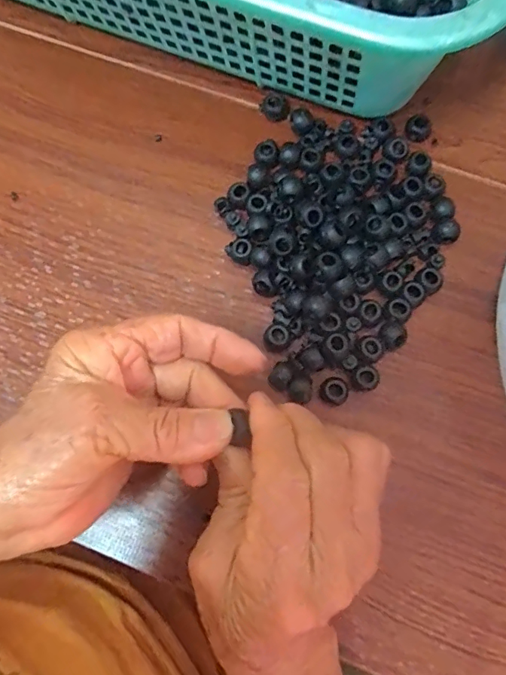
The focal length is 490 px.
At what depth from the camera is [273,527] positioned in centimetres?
17.2

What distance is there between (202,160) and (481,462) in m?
0.244

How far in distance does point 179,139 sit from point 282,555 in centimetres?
25.8

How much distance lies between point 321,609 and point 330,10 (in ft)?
0.800

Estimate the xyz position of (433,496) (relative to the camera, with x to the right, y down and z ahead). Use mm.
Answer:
(98, 86, 266)

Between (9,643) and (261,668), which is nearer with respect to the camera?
(261,668)

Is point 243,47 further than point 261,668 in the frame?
Yes

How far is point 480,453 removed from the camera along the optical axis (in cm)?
26.9

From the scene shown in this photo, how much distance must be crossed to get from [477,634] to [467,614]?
10 millimetres

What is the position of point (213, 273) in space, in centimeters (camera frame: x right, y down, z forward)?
(-2.4, -3.9, 29.8)

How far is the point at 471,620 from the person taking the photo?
25.3 centimetres

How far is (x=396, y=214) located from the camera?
0.946 feet

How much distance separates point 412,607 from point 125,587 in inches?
6.33

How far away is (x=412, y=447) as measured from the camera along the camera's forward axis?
0.273 meters

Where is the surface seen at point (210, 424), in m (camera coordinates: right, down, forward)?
(-0.017, 0.036, 0.202)

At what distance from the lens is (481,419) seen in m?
0.273

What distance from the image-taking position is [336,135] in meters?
0.306

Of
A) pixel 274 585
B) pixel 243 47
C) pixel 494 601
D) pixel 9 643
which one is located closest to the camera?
pixel 274 585

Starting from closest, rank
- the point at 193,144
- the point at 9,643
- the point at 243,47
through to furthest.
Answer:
1. the point at 9,643
2. the point at 243,47
3. the point at 193,144

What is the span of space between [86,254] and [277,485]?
19.6cm

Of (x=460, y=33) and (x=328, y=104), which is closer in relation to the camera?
(x=460, y=33)

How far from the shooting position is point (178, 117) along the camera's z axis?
32.0 cm

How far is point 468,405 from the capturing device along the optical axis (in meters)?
0.275
